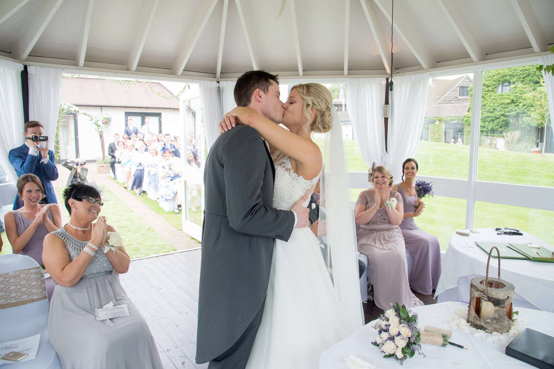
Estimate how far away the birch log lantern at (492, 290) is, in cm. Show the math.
Opposite edges: (495, 246), (487, 332)
Physical size ≈ 39.4 cm
Size in the image = √((495 - 487)² + (332 - 246)²) = 86 px
Focal length ≈ 330 px
Distance from the camera = focal length · physical size / size in the image = 330 · 39.4 / 86 = 151.2 cm
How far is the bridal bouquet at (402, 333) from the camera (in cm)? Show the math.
Opposite edges: (401, 305), (401, 365)
Physical size ≈ 23.8 cm
Size in the image = 365 - 305 = 60 px
Distance from the camera = focal length · physical size / size in the image = 330 · 23.8 / 60 = 130.9 cm
